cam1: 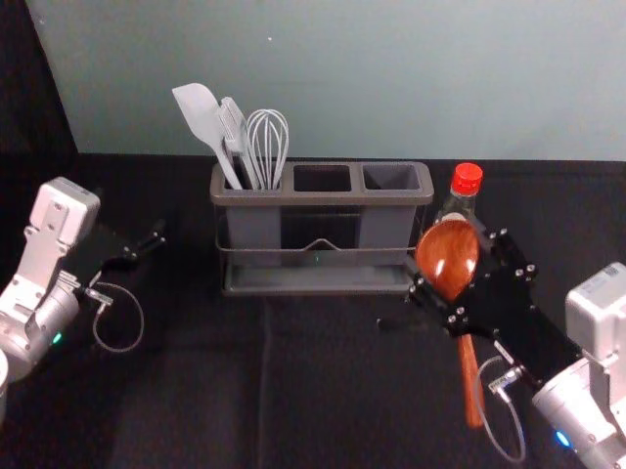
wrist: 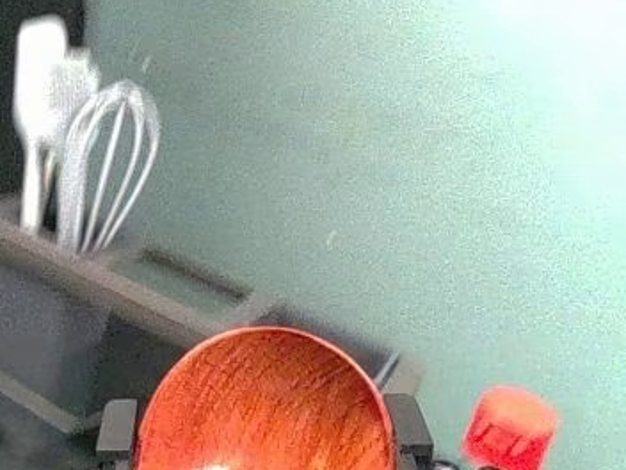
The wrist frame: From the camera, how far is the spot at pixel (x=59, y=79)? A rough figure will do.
Its depth is about 13 inches.
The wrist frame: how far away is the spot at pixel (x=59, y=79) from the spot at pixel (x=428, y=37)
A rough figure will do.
Roughly 21 inches.
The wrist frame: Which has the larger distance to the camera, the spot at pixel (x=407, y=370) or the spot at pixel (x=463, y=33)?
The farther one is the spot at pixel (x=463, y=33).
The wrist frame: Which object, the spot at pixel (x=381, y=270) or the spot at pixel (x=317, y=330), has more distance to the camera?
I think the spot at pixel (x=381, y=270).
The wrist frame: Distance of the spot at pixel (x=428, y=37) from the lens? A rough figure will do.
Approximately 31 inches.
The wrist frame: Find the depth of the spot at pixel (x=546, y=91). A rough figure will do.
It's roughly 30 inches from the lens.
